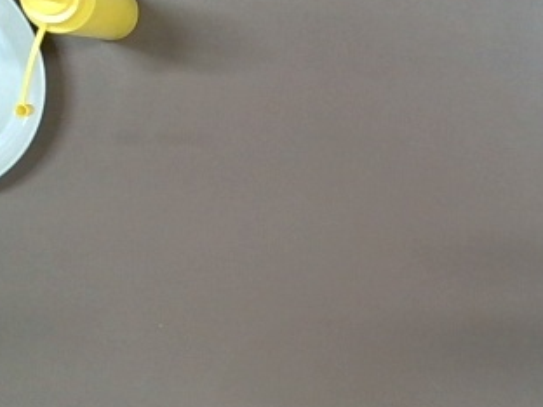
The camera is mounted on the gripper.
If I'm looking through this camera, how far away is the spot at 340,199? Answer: Approximately 59.3 centimeters
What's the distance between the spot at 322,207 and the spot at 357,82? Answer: Approximately 11.3 centimeters
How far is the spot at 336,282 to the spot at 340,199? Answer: Approximately 7.7 centimeters
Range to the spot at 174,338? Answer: Approximately 62.6 centimeters
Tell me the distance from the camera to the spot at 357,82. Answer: Approximately 57.2 centimeters
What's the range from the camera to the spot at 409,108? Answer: Approximately 57.5 centimeters
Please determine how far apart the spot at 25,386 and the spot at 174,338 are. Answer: Approximately 14.9 centimeters
